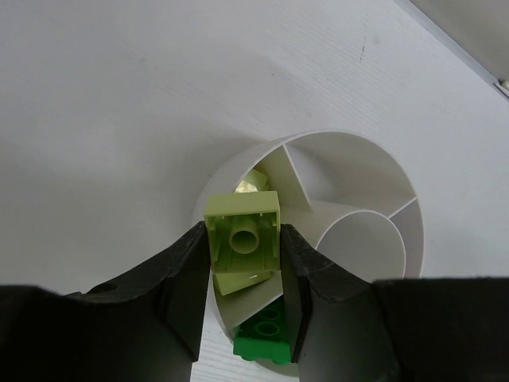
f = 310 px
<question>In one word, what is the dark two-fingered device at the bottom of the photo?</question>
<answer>Gripper</answer>
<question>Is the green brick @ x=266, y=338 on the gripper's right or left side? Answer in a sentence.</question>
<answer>To reach the green brick @ x=266, y=338, the hand has to go right.</answer>
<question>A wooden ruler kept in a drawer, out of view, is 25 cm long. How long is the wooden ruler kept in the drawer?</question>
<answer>The wooden ruler is 25 cm long.</answer>
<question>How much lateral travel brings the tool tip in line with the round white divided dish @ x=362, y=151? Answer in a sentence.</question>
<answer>The sideways correction needed to align the end effector with the round white divided dish @ x=362, y=151 is 0.073 m to the right.</answer>
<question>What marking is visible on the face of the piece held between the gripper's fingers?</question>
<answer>It has a raised round ring with a hollow centre.</answer>
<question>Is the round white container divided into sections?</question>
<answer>Yes, it is.</answer>
